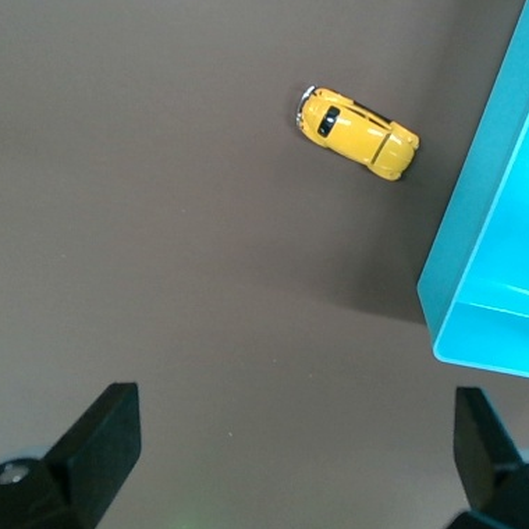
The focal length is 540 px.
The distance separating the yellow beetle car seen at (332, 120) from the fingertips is 31.0 cm.
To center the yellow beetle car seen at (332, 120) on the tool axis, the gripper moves 0.9 cm right and 9.4 cm up.
